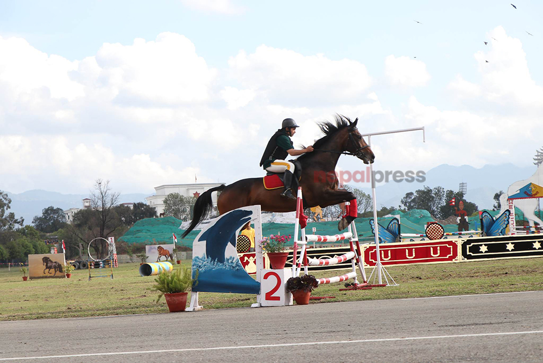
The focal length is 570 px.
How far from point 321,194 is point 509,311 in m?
4.26

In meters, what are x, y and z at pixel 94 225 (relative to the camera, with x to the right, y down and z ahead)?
(-20.06, 4.99, 65.12)

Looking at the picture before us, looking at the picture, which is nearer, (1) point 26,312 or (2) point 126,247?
(1) point 26,312

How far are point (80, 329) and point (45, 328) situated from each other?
784 millimetres

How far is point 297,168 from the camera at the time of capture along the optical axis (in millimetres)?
9820

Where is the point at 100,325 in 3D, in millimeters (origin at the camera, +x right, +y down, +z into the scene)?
(-2226, 1868, 7480)

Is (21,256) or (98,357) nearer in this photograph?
(98,357)

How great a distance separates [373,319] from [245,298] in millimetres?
4979

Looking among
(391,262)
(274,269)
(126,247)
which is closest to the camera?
(274,269)

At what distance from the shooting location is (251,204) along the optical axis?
33.7ft

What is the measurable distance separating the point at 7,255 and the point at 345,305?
2129 inches

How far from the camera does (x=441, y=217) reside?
262ft

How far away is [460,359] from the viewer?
3.85 metres

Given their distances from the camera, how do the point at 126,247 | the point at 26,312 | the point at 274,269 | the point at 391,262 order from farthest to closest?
the point at 126,247 > the point at 391,262 > the point at 26,312 > the point at 274,269

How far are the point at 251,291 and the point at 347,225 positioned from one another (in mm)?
2115

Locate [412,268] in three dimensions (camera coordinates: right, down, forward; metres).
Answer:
(3.93, 2.41, 15.99)

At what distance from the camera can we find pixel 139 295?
1291 cm

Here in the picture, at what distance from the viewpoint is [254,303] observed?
352 inches

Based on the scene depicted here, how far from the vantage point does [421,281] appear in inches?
456

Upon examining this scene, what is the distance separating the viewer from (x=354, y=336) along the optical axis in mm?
5027

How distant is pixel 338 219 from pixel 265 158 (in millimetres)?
52111

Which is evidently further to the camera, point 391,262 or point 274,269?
point 391,262

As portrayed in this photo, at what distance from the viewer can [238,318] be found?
7.21 meters
